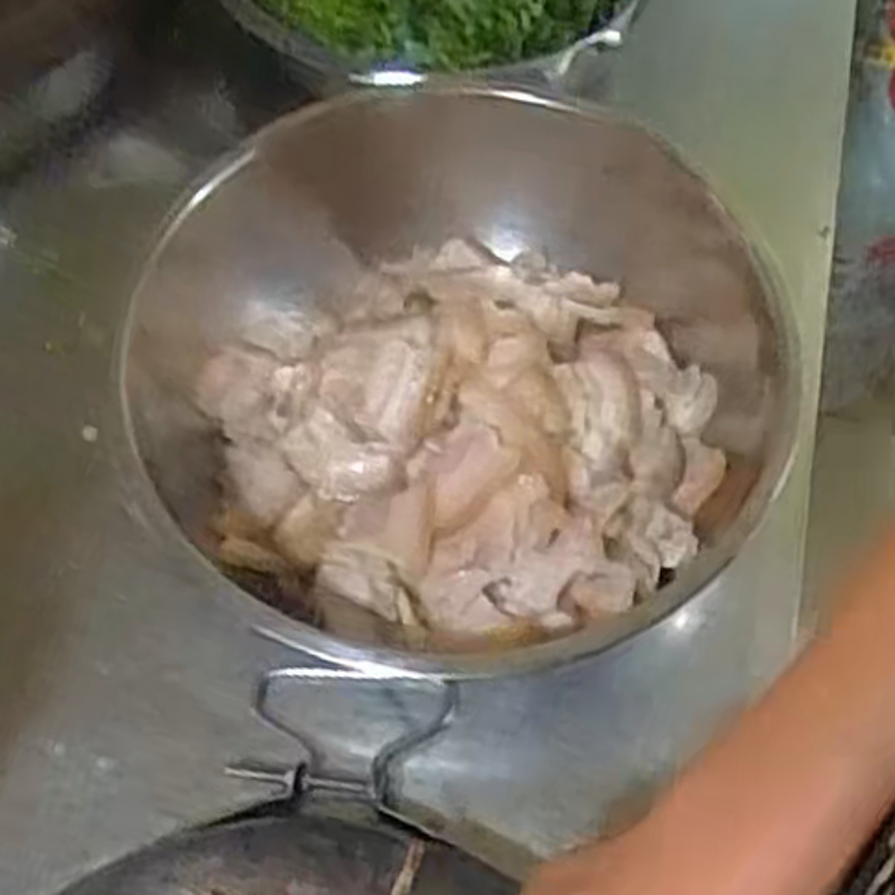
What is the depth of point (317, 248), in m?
0.541
